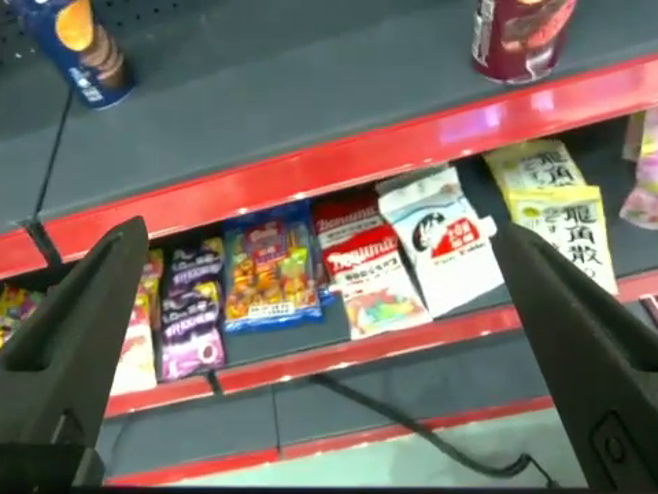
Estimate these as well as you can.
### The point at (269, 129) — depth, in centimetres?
about 38.5 cm

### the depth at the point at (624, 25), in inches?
about 14.7 in

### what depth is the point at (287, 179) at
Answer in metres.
about 0.374 m

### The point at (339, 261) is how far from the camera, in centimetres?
about 74.3 cm

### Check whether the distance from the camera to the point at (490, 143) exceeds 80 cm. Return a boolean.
false

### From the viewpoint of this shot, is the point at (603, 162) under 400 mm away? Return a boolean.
false

